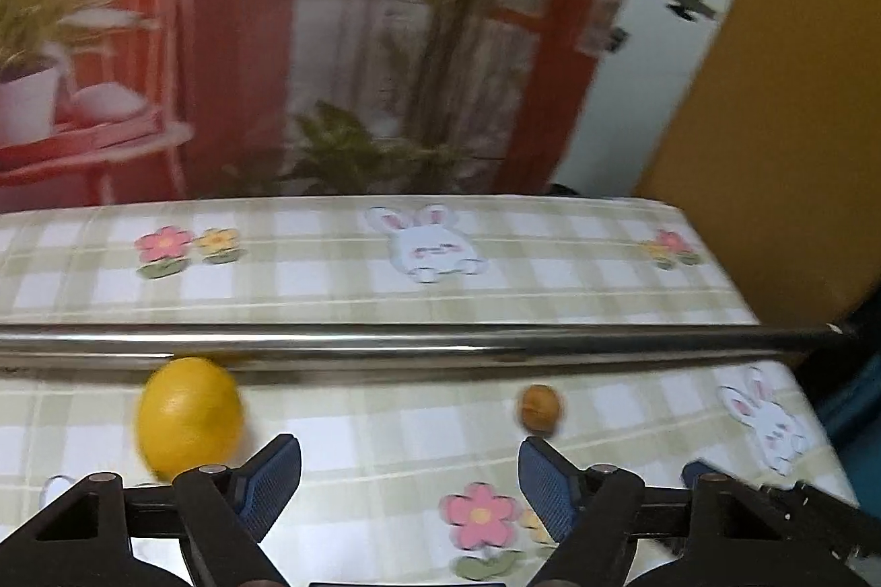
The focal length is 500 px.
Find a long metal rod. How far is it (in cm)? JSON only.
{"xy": [5, 345], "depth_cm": 23.2}
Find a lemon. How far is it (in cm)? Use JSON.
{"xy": [191, 406], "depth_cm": 21.2}
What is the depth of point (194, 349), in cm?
25.8
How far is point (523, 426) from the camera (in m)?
0.296
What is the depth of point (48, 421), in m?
0.232
